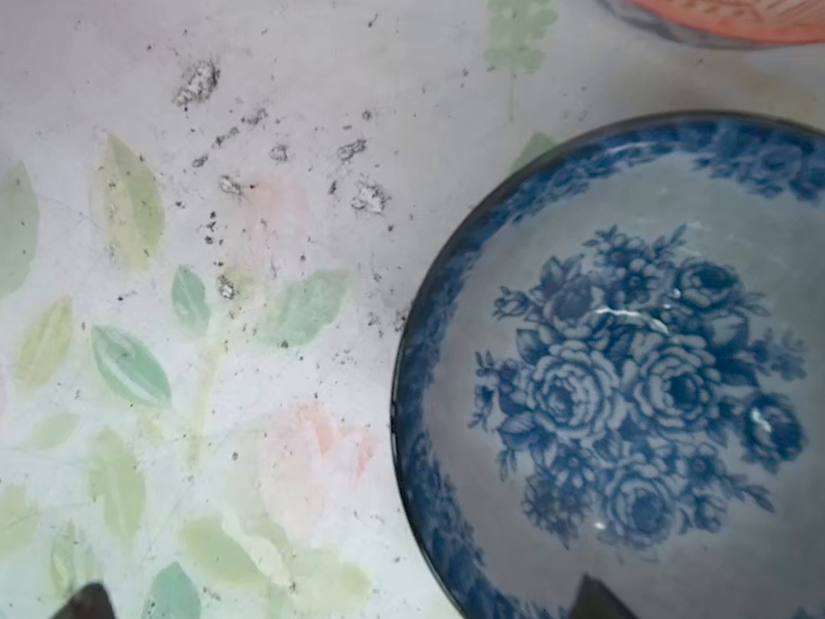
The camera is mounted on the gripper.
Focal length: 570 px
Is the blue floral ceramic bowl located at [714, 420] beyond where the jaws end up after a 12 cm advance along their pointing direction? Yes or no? no
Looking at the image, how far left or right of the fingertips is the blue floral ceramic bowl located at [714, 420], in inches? Roughly 4.0 in to the right.
